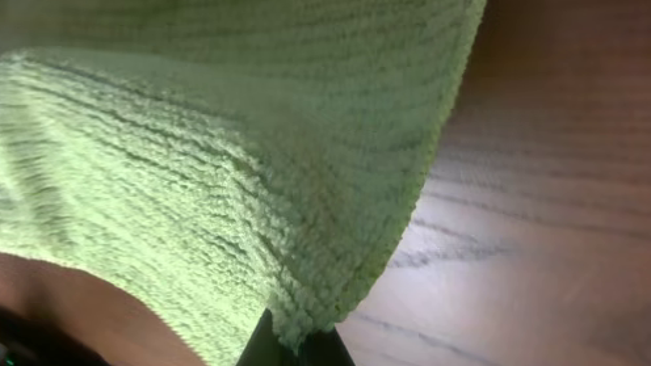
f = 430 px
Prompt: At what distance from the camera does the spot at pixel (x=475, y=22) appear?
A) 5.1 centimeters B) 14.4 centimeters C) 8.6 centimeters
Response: B

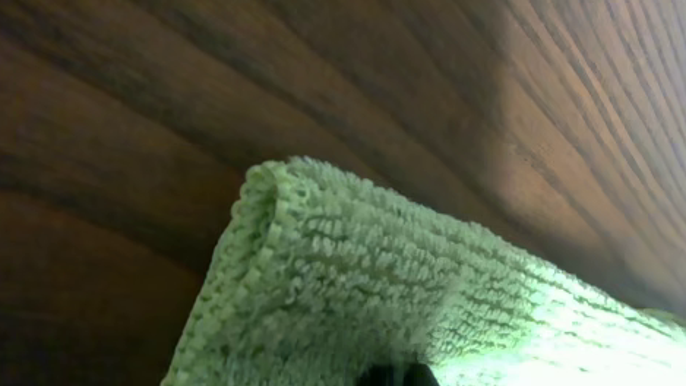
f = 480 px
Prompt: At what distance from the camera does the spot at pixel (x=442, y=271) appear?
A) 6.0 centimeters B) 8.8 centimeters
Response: B

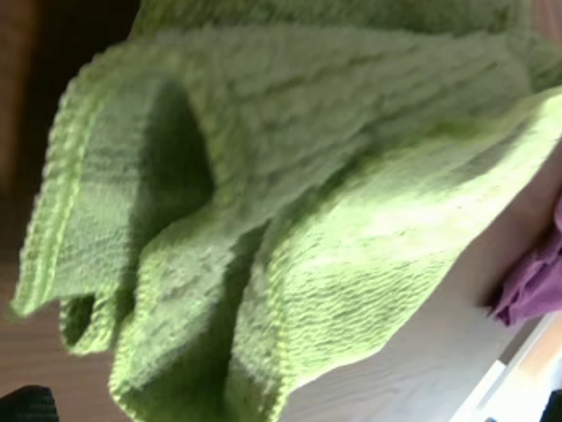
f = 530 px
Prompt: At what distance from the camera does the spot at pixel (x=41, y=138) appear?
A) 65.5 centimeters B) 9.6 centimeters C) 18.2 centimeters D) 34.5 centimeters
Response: B

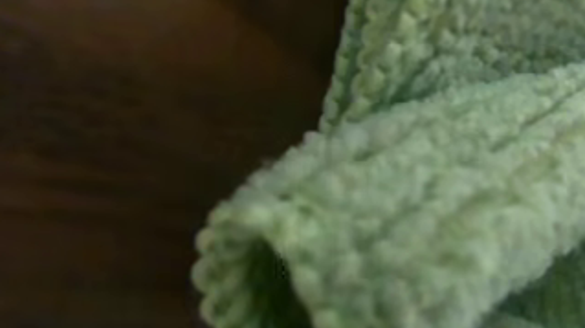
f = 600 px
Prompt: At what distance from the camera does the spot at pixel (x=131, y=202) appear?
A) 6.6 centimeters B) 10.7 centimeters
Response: A

